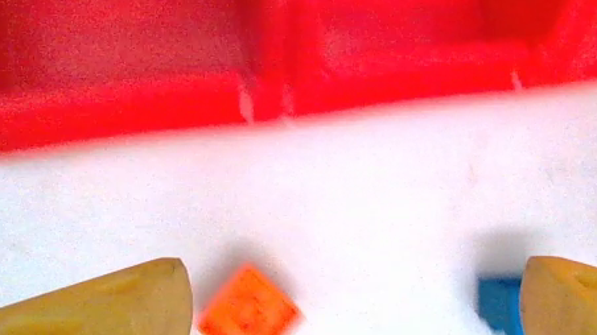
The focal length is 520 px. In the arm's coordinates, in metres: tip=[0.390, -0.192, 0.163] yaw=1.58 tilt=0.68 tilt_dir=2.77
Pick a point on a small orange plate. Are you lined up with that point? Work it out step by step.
Small orange plate: at (247, 317)
Where the gripper would land if it went straight down: (263, 225)
Error right in the picture ~ -0.007 m
Error up in the picture ~ -0.036 m
Picture right, in the arm's axes = (cos(yaw), sin(yaw)) = (cos(1.58), sin(1.58)) = (-0.009, 1.000)
Picture up, in the arm's axes = (-sin(yaw), cos(yaw)) = (-1.000, -0.009)
Move = error right * picture right + error up * picture up = -0.007 * (-0.009, 1.000) + (-0.036) * (-1.000, -0.009) = (0.036, -0.007) m
Goal = tip + move = (0.390, -0.192) + (0.036, -0.007) = (0.426, -0.199) m
Distance to move = sqrt(0.036**2 + (-0.007)**2) = 0.037 m
Lined up (within 0.02 m)? 0.037 >= 0.02, so no
